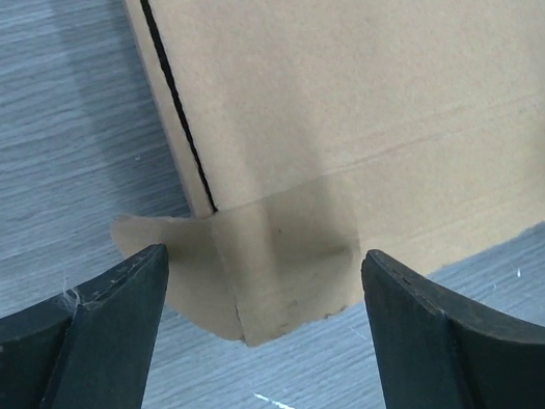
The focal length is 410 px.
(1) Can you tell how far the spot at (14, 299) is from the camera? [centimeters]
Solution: That's 17.7 centimeters.
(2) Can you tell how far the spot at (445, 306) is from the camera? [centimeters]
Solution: That's 9.0 centimeters.
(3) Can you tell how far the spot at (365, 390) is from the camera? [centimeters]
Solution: That's 22.6 centimeters.
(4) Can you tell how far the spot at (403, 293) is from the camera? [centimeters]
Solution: That's 10.5 centimeters.
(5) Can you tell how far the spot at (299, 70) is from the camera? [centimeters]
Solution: That's 14.0 centimeters.
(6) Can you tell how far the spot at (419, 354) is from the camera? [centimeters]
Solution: That's 9.4 centimeters.
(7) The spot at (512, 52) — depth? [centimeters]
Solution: Maybe 16.9 centimeters.
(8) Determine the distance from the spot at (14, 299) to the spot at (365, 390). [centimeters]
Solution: Roughly 18.4 centimeters.
